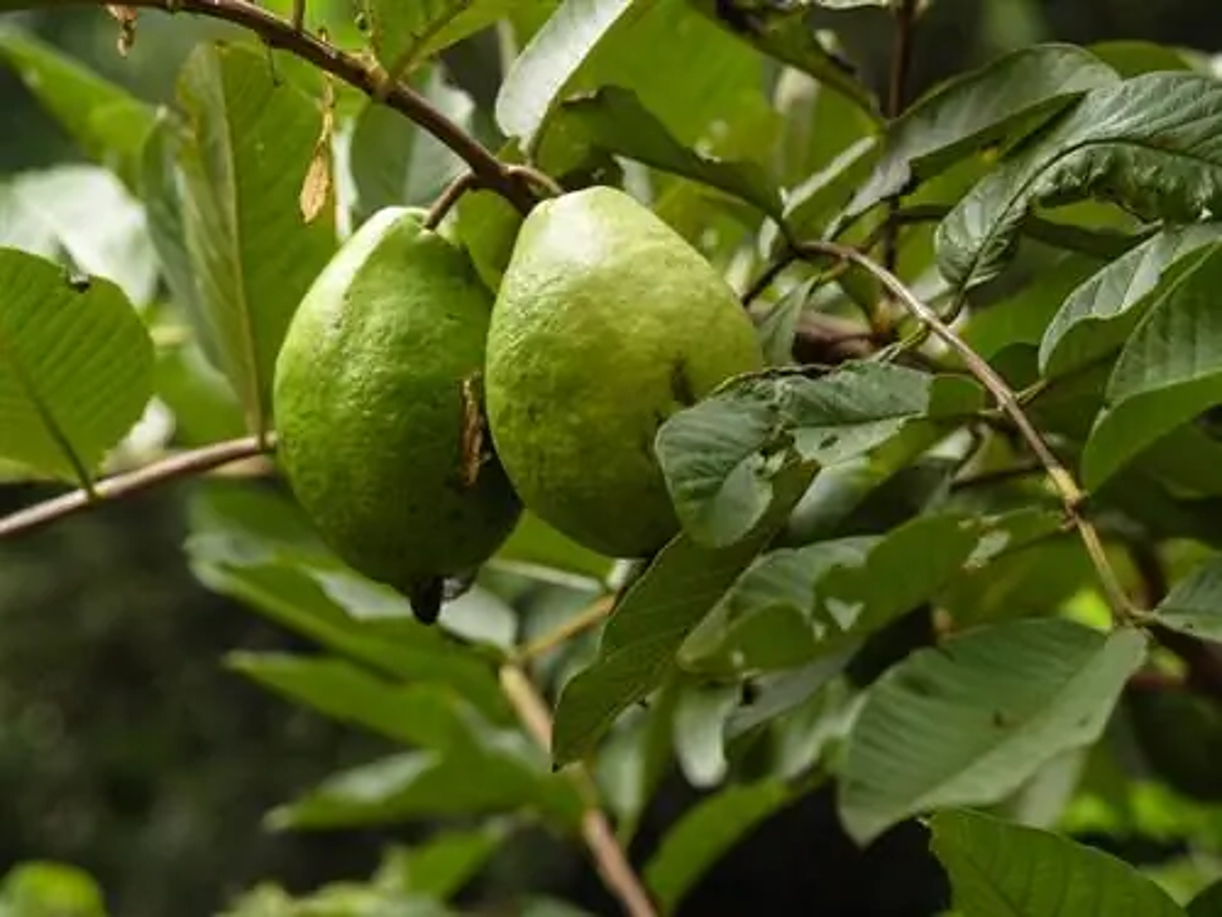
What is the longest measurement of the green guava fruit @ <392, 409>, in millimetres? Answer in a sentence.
It's about 91 millimetres long.

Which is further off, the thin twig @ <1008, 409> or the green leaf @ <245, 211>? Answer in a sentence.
It's the green leaf.

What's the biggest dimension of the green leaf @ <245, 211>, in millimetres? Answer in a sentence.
I'd guess 100 millimetres.

